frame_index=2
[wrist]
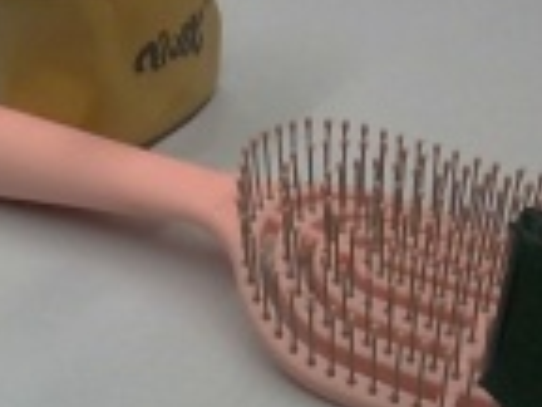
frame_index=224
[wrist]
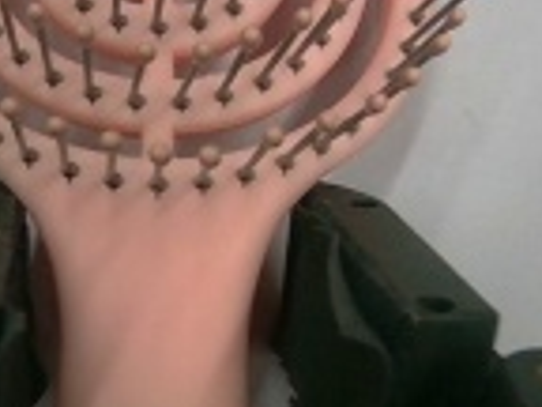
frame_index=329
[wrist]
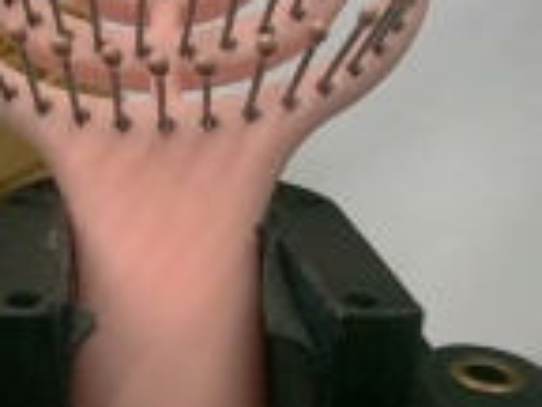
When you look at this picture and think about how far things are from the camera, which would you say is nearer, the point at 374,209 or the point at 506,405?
The point at 506,405.

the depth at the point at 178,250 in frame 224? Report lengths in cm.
9.1 cm.

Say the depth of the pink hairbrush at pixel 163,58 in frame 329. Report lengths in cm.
9.7 cm.

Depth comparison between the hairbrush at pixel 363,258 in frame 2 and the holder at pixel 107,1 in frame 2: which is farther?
The holder.

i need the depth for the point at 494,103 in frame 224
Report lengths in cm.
12.2 cm.

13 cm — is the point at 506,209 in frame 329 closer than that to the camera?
No.

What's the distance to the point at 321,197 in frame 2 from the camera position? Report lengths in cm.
22.0 cm.

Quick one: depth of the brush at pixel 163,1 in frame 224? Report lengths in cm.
9.5 cm.

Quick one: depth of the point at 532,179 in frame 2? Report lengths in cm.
26.1 cm.

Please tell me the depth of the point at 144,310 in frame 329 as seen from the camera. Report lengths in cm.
9.3 cm.

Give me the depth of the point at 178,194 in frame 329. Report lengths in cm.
9.8 cm.

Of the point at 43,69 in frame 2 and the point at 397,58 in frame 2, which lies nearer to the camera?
The point at 43,69 in frame 2.

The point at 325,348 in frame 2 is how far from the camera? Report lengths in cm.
19.1 cm.

